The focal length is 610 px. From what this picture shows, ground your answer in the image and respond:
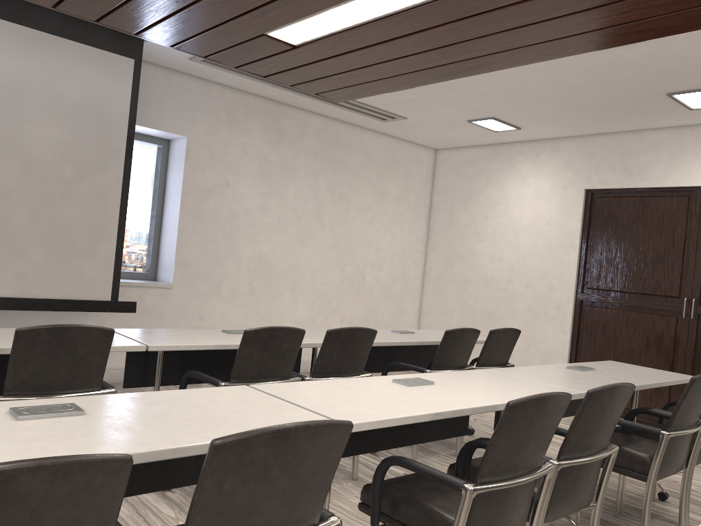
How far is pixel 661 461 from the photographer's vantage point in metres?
2.89

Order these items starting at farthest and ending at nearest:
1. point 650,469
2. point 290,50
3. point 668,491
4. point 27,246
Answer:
point 27,246 > point 668,491 > point 290,50 > point 650,469

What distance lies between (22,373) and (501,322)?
19.0ft

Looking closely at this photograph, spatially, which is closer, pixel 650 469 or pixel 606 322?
pixel 650 469

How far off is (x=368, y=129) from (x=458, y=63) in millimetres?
4026

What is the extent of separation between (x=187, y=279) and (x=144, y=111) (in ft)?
5.31

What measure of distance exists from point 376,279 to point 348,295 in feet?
1.61

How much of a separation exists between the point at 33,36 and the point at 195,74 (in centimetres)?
165

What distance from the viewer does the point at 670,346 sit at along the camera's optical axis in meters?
5.91

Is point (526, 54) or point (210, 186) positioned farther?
point (210, 186)

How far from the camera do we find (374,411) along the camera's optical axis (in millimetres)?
2121

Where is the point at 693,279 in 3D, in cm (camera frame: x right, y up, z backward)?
(324, -16, -579)

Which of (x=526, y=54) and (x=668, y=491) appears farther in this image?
(x=668, y=491)

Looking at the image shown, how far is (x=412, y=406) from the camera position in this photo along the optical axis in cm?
226

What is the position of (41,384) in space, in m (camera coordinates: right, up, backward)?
(-1.23, -0.48, -2.42)

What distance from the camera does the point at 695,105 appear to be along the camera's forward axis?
5219 millimetres

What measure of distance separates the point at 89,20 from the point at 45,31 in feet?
4.52

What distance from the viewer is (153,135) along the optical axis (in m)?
5.99

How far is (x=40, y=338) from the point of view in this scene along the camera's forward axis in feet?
7.73

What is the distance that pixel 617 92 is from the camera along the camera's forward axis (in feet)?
16.8

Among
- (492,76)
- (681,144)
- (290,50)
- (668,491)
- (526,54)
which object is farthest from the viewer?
(681,144)

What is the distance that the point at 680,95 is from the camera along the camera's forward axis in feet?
16.4

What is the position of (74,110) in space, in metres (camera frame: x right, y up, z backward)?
(-2.07, 1.14, -4.58)
